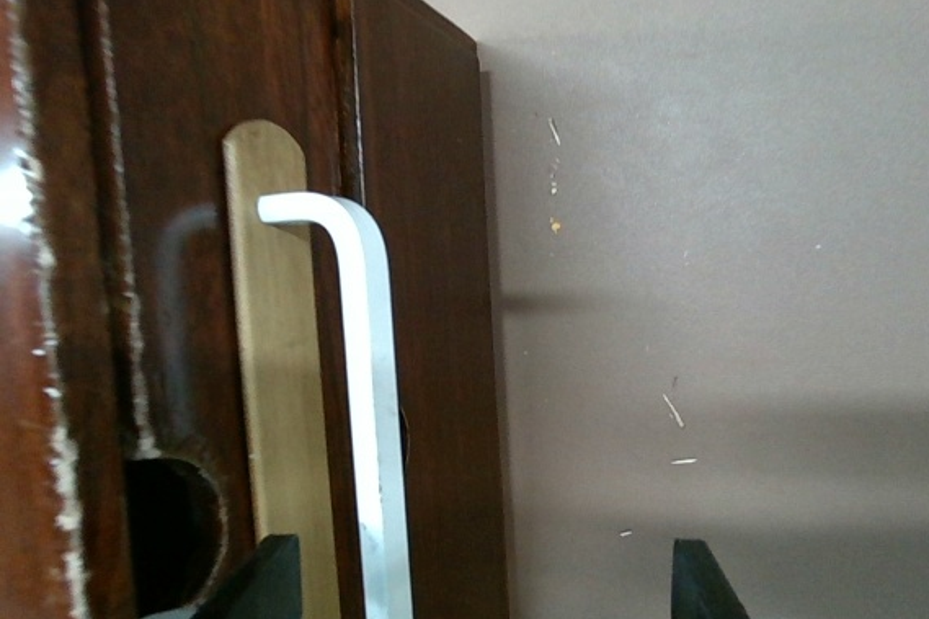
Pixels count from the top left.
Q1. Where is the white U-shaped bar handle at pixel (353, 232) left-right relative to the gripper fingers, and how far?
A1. 3.4 centimetres to the left, more or less.

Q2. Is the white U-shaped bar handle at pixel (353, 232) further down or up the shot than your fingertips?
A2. In the shot, the white U-shaped bar handle at pixel (353, 232) appears further up.

